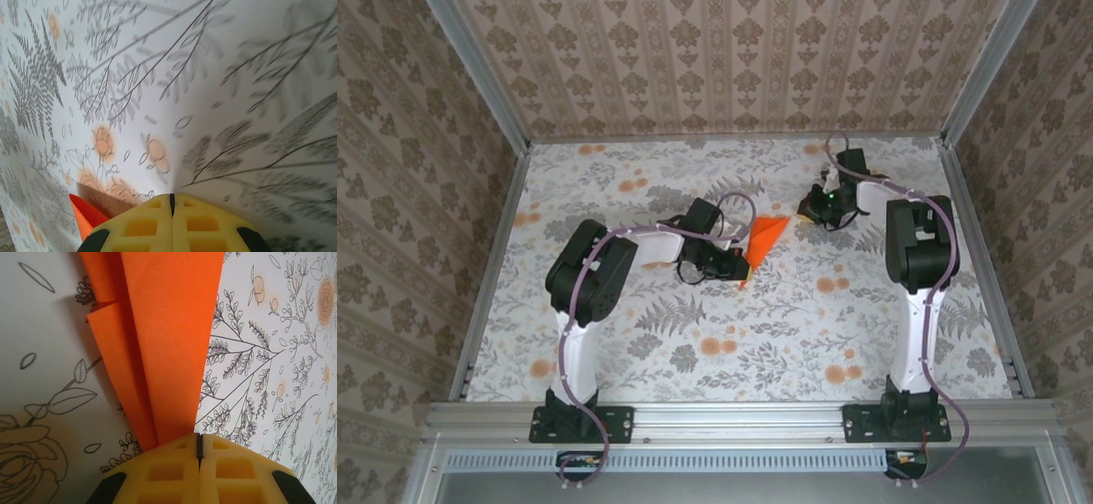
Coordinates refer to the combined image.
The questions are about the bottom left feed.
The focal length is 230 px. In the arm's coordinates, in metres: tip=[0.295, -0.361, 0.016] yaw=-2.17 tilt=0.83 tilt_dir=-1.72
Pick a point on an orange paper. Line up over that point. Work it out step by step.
Orange paper: pixel (167, 306)
Spot straight below the gripper: (191, 442)
Gap right in the picture ≈ -0.021 m
Gap up in the picture ≈ 0.052 m
Picture right, in the arm's axes = (cos(yaw), sin(yaw)) = (cos(-2.17), sin(-2.17)) = (-0.564, -0.826)
Picture up, in the arm's axes = (-sin(yaw), cos(yaw)) = (0.826, -0.564)
Move = gap right × picture right + gap up × picture up = -0.021 × (-0.564, -0.826) + 0.052 × (0.826, -0.564) = (0.055, -0.012) m
New position = tip + move = (0.295, -0.361) + (0.055, -0.012) = (0.350, -0.373) m
Length of the move = √(0.055² + (-0.012)²) = 0.056 m
Lined up before moving (within 0.02 m)? 0.056 ≥ 0.02, so no
